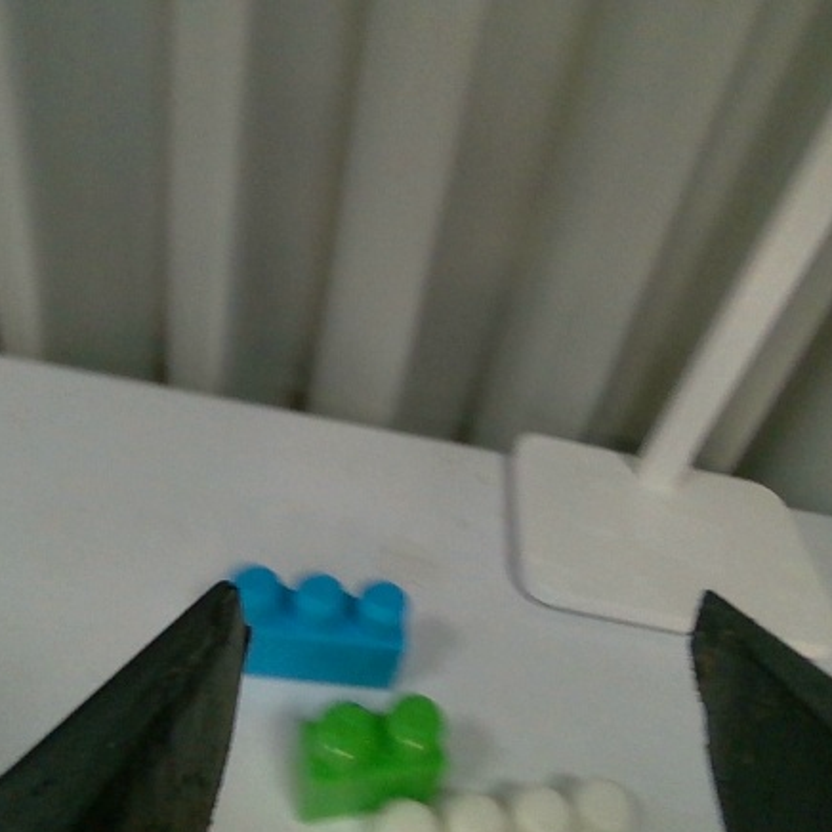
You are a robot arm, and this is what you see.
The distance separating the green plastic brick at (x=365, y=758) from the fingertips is 24 centimetres.
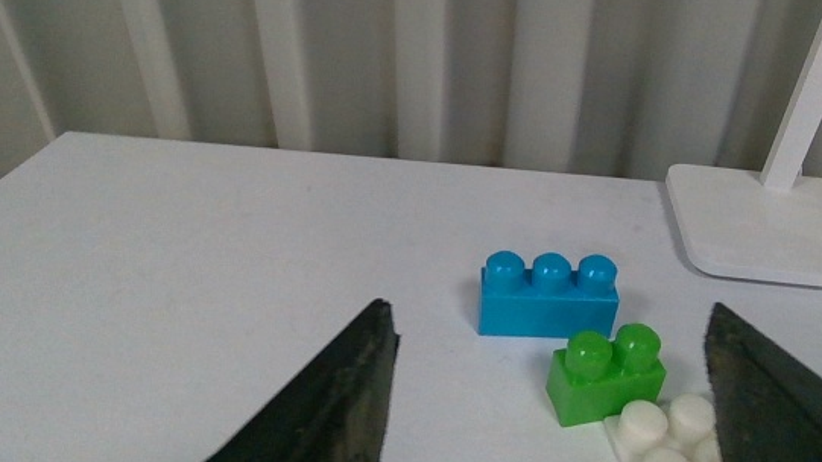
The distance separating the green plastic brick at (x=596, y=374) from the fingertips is 27 centimetres.
